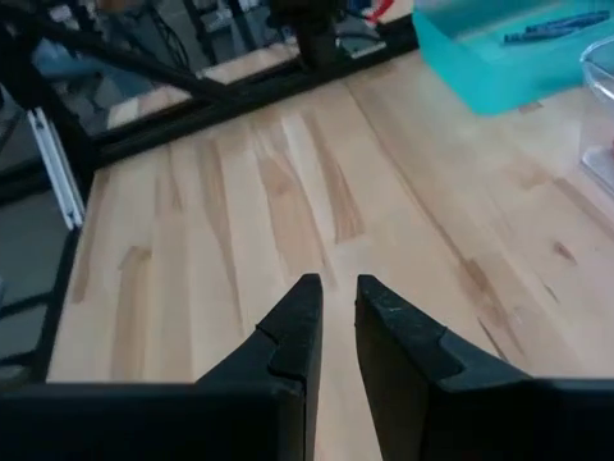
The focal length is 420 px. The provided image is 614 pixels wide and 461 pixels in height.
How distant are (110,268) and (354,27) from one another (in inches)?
18.14

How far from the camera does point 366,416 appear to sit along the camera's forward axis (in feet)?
0.911

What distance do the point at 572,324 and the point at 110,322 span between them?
15.12 inches

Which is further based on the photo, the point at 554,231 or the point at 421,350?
the point at 554,231

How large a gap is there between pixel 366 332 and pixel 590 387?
0.192 feet

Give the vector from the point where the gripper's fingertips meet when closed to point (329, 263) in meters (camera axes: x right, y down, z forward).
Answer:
(0.010, 0.011, 0.261)

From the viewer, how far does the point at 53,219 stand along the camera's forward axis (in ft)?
1.797

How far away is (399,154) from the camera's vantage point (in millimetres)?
440

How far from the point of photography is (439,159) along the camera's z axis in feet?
1.373

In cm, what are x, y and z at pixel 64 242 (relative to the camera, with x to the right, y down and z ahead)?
(-29.2, 1.5, 49.6)

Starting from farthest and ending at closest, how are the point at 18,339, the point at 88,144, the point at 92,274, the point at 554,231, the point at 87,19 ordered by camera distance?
the point at 87,19 → the point at 88,144 → the point at 18,339 → the point at 92,274 → the point at 554,231

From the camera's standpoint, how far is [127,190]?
0.534 meters

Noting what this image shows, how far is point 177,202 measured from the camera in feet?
1.602

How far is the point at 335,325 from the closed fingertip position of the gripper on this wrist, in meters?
0.226

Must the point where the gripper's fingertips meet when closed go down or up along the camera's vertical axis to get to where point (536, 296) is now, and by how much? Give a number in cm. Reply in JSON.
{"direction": "down", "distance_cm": 3.0}

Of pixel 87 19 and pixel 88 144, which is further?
pixel 87 19

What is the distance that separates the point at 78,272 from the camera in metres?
0.454

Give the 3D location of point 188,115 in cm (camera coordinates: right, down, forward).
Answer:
(-16.8, -16.3, 58.8)

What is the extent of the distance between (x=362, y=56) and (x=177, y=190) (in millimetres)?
303

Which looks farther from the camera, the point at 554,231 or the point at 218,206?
the point at 218,206

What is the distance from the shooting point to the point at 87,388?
0.122 feet

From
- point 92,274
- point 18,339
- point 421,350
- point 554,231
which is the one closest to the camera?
point 421,350

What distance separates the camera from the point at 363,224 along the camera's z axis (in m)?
0.389

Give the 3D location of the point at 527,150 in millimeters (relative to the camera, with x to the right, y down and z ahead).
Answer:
(210, -76, 394)

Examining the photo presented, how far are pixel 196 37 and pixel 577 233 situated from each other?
107.54 inches

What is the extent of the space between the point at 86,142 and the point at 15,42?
0.138 metres

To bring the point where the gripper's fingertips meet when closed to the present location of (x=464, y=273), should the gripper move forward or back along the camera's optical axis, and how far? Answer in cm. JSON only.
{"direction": "forward", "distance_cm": 21.9}
